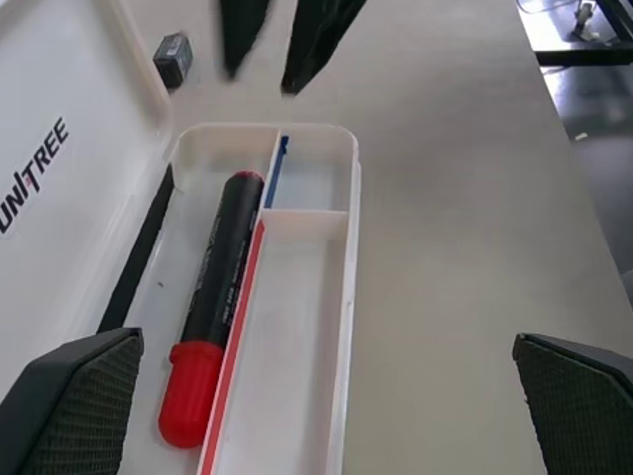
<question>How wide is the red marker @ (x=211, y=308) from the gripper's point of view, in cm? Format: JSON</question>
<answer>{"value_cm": 1.6}</answer>
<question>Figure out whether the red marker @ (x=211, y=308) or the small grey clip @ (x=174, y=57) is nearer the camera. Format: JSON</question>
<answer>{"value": "red marker"}</answer>
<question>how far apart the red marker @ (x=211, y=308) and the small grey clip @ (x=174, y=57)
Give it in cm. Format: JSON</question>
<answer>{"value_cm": 17.0}</answer>
